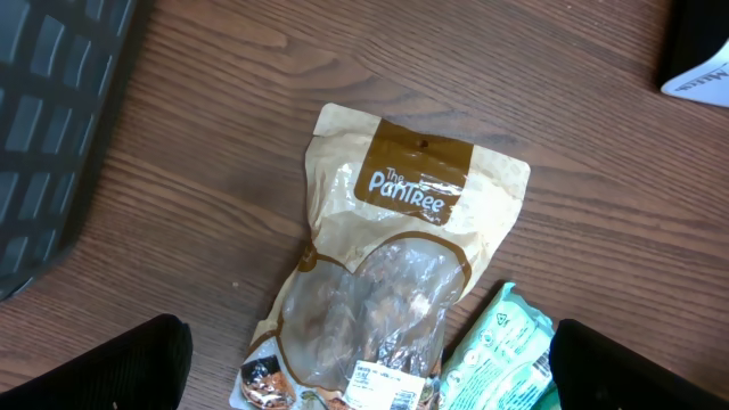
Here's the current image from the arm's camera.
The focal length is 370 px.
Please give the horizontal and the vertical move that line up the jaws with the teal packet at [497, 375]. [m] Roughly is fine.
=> 0.10 to the right, 0.16 down
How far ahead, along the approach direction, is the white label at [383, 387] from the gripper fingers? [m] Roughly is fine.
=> 0.10
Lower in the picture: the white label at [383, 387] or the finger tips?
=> the white label at [383, 387]
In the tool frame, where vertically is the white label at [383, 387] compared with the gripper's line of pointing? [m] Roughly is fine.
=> 0.15 down
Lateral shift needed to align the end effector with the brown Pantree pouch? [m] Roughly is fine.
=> 0.03 to the right
